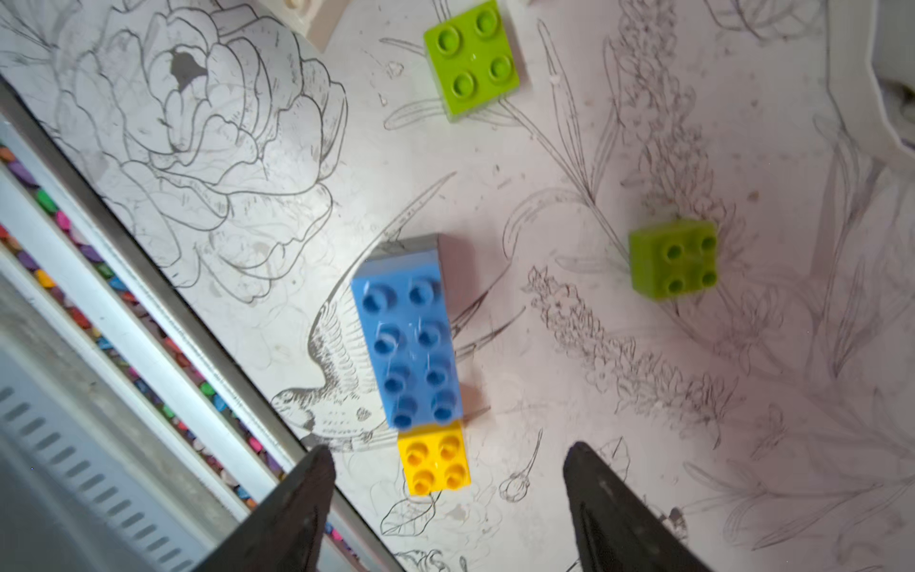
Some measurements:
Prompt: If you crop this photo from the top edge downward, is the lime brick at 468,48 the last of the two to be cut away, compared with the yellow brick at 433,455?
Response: no

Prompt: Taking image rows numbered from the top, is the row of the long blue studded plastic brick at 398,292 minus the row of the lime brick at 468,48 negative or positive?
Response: positive

